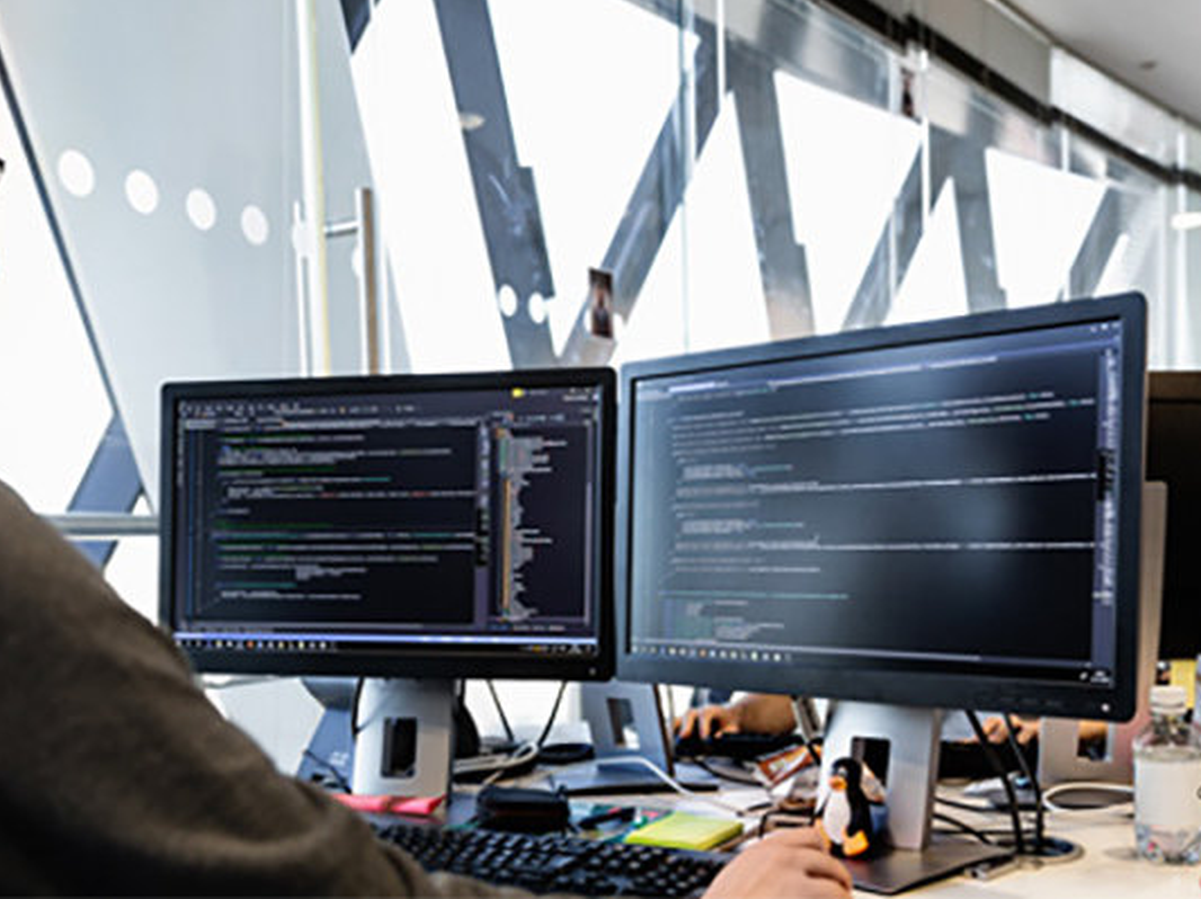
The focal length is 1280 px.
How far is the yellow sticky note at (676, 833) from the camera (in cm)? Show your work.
Opposite edges: (636, 828), (740, 837)
Real span ≈ 10.8 cm
Span in the image = √((740 − 636)² + (837 − 828)²) = 104 px
Depth = focal length × real span ÷ span in the image = 1280 × 10.8 ÷ 104 = 132.9 cm
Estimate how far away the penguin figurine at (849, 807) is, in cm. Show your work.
Opposite edges: (842, 757), (853, 859)
Real span ≈ 9.8 cm
Span in the image = √((853 − 842)² + (859 − 757)²) = 103 px
Depth = focal length × real span ÷ span in the image = 1280 × 9.8 ÷ 103 = 121.8 cm
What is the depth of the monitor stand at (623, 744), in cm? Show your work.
Opposite edges: (552, 780), (711, 780)
Real span ≈ 21.3 cm
Span in the image = 711 − 552 = 159 px
Depth = focal length × real span ÷ span in the image = 1280 × 21.3 ÷ 159 = 171.5 cm
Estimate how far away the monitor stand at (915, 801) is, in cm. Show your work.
Opposite edges: (845, 702), (904, 894)
Real span ≈ 19.6 cm
Span in the image = √((904 − 845)² + (894 − 702)²) = 201 px
Depth = focal length × real span ÷ span in the image = 1280 × 19.6 ÷ 201 = 124.8 cm
